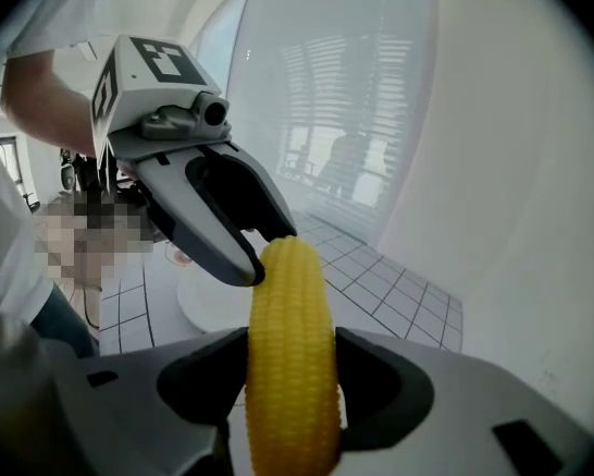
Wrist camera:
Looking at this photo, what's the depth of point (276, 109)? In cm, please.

Approximately 58.7 centimetres.

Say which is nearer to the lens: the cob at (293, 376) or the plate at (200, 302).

The cob.

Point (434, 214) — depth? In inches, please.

Approximately 12.6 inches.

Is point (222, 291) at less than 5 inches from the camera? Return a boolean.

False

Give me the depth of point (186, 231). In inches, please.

Approximately 2.8 inches.

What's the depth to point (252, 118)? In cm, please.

Approximately 70.1 centimetres.

